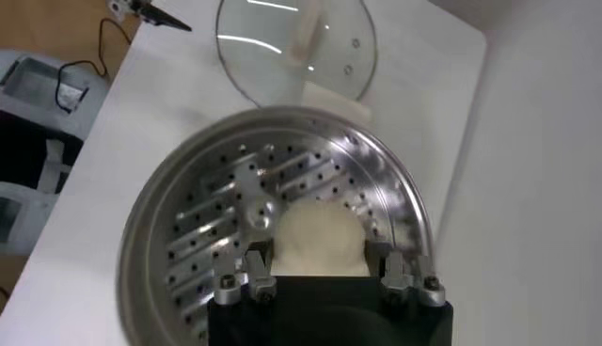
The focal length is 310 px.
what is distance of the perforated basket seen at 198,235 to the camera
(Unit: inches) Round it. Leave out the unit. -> 13
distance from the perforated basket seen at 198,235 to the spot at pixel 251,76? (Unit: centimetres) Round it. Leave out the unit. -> 28
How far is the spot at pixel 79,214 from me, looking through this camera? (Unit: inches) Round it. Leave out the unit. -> 17
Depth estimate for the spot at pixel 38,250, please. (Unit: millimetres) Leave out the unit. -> 417
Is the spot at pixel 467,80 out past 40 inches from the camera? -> no
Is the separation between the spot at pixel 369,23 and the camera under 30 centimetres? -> no
